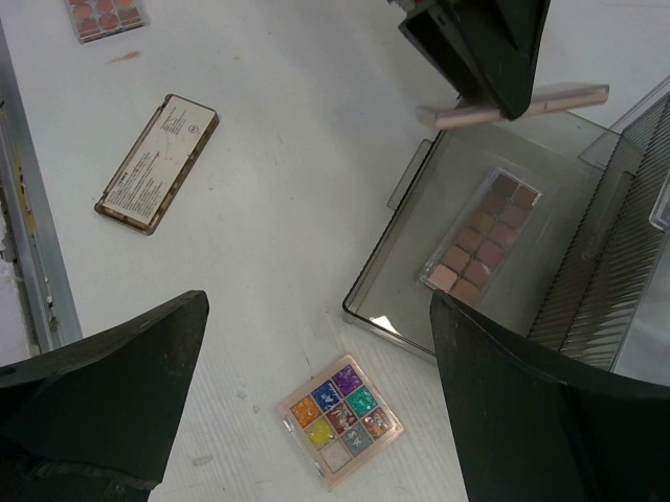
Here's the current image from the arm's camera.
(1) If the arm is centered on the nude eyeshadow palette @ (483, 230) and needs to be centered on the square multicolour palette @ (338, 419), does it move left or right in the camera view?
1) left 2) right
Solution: 1
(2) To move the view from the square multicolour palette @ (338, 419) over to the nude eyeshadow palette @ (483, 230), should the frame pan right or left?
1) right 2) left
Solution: 1
